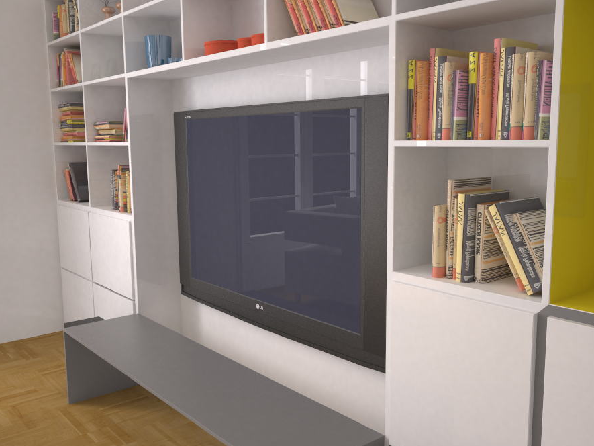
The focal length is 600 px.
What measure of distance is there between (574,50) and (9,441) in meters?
2.97

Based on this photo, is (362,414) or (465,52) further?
(362,414)

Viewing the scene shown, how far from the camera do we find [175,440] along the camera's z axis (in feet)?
9.57

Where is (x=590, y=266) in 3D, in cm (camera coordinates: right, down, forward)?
(83, 12, 167)

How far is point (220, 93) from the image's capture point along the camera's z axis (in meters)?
3.17

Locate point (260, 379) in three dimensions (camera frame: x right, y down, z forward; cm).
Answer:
(-16, 67, 256)

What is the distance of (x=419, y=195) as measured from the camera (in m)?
2.00

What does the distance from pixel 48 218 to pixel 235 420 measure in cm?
294

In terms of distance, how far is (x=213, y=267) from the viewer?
3.23 metres

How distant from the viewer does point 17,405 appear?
132 inches

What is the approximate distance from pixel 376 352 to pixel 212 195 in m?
1.31

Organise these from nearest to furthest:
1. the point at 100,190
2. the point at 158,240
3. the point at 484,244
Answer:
the point at 484,244 → the point at 158,240 → the point at 100,190

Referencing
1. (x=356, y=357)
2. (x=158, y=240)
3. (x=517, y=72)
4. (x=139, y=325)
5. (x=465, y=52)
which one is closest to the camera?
(x=517, y=72)

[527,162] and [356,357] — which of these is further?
[356,357]

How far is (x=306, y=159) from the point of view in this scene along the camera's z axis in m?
2.55

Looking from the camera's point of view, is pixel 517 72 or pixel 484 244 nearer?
pixel 517 72

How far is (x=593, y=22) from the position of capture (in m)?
1.54

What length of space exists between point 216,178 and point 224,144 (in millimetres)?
198

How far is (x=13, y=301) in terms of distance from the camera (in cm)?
440

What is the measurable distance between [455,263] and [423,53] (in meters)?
0.69

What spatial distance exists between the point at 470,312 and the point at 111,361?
70.5 inches

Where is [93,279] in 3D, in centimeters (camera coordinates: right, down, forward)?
(-138, 38, 405)

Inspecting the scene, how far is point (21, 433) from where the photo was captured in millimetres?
3017
